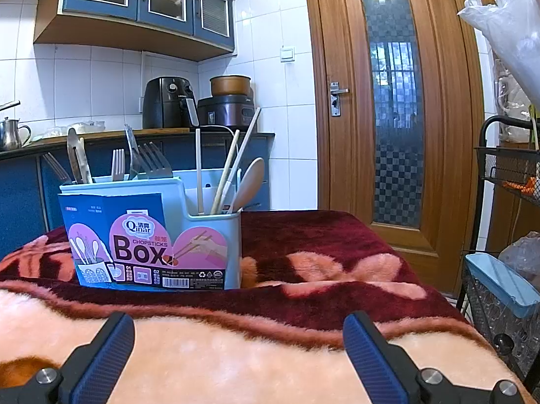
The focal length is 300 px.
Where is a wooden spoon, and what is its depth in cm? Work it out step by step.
Position in the image: (249, 185)
Edge pixels: (237, 211), (263, 159)
Span in the image = sqrt((263 - 237)^2 + (211 - 159)^2) = 58 px
Real span: about 5.2 cm
Depth = focal length * real span / span in the image = 300 * 5.2 / 58 = 26.9 cm
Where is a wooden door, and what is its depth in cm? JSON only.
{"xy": [389, 89], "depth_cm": 119.4}
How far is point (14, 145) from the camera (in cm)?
88.6
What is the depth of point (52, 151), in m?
0.693
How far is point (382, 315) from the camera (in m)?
0.223
